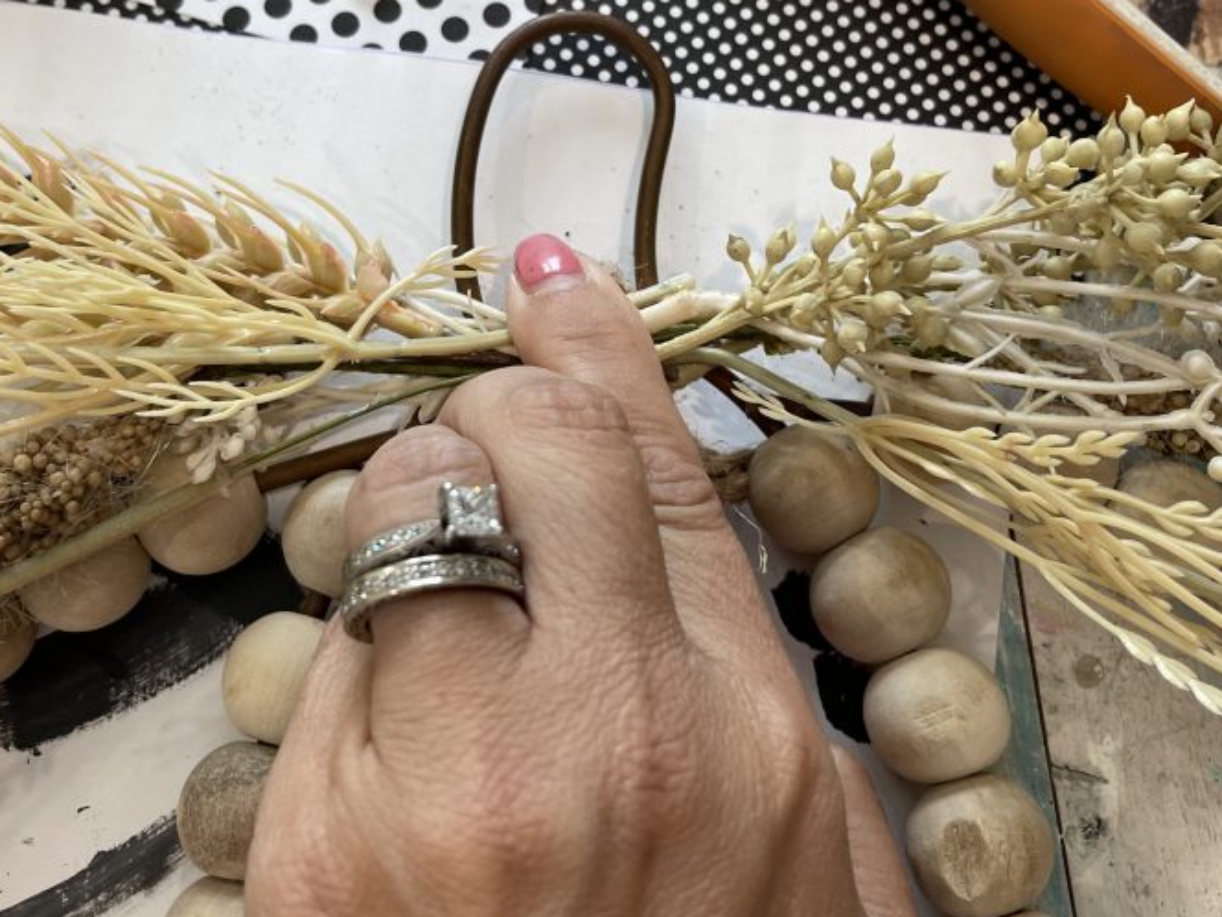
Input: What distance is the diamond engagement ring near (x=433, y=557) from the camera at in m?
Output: 0.222m
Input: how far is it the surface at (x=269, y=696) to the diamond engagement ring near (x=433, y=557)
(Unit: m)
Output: 0.056m
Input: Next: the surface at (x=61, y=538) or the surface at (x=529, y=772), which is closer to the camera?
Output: The surface at (x=529, y=772)
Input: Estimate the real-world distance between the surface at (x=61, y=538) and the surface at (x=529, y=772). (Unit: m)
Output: 0.077m
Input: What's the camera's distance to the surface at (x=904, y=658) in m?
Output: 0.279m
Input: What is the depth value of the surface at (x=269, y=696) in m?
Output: 0.268m
